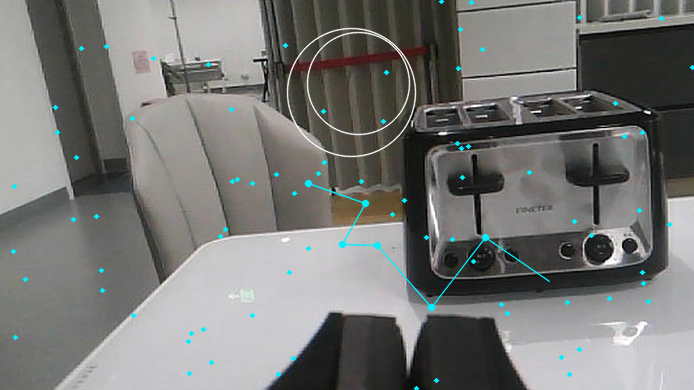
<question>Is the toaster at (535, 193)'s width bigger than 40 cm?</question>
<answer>no</answer>
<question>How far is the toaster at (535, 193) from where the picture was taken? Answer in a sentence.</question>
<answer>The distance from the camera to the toaster at (535, 193) is 61.8 cm.</answer>
